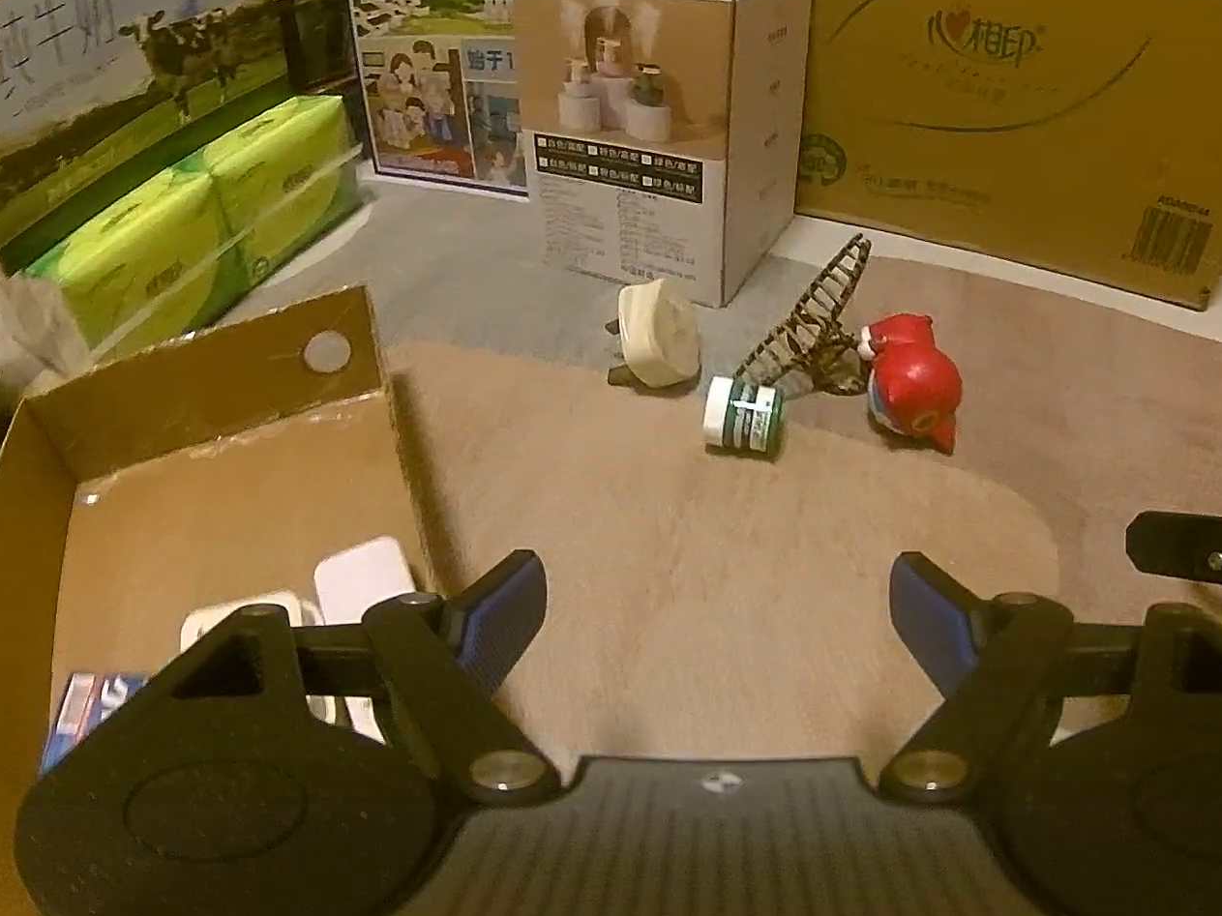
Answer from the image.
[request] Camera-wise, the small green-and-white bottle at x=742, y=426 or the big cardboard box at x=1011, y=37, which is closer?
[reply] The small green-and-white bottle.
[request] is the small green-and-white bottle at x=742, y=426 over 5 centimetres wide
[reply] No.
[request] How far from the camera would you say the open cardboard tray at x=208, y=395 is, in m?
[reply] Approx. 0.299 metres.
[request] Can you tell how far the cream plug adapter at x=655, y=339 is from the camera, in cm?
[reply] Approx. 34.0 centimetres.
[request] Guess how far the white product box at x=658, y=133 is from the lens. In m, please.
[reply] Approx. 0.361 metres.
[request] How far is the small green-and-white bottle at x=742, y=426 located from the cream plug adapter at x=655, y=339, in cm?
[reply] Approx. 6.1 centimetres.
